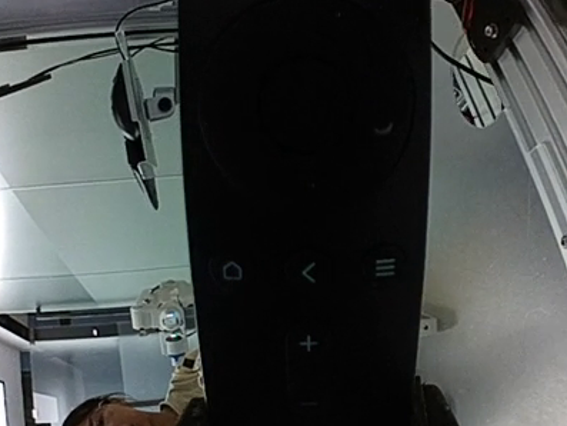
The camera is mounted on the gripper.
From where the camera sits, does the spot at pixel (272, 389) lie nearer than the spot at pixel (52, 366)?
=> Yes
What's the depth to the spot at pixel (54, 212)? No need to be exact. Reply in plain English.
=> About 1.96 m.
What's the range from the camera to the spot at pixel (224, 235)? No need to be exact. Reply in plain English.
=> Maybe 0.08 m.
